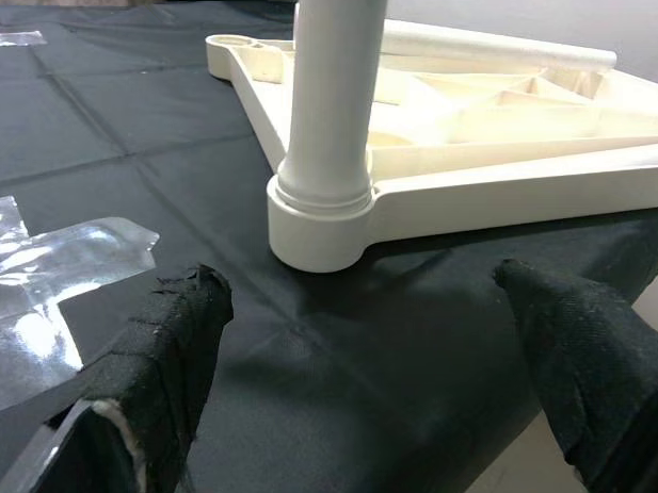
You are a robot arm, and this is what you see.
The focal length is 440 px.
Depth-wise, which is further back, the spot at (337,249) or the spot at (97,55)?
the spot at (97,55)
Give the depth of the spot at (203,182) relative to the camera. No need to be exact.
about 29 centimeters
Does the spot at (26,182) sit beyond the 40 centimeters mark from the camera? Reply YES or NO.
NO
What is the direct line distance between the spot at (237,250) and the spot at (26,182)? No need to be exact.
about 16 centimeters
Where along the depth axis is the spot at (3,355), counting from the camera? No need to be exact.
about 17 centimeters
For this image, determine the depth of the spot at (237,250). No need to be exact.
about 23 centimeters
